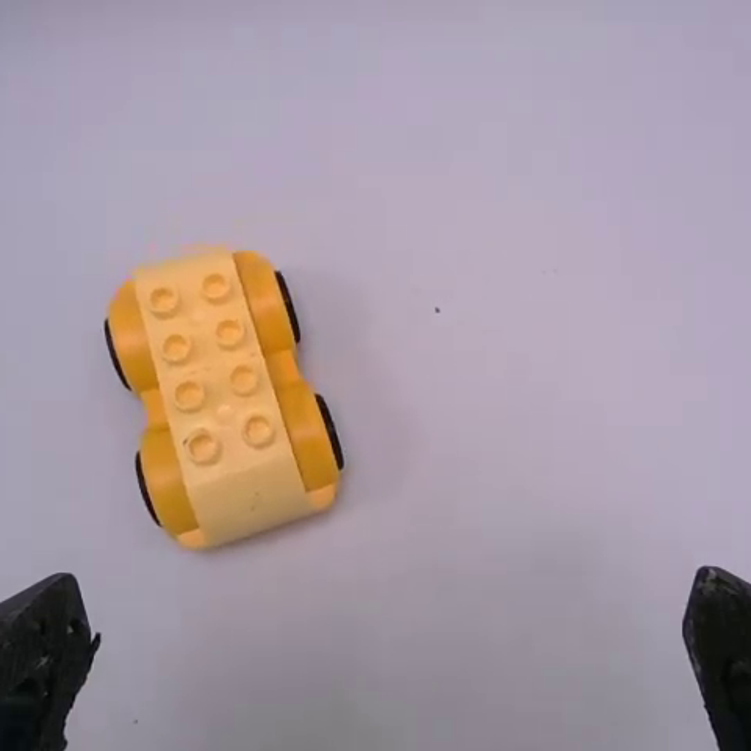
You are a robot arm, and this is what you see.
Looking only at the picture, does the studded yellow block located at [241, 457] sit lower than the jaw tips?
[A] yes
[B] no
B
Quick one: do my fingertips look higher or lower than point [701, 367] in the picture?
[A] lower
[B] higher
A
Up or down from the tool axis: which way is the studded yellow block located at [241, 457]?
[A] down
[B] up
A
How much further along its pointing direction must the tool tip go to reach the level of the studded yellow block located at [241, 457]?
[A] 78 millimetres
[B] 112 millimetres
A
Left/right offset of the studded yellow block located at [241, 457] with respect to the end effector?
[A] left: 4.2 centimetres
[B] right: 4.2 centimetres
A
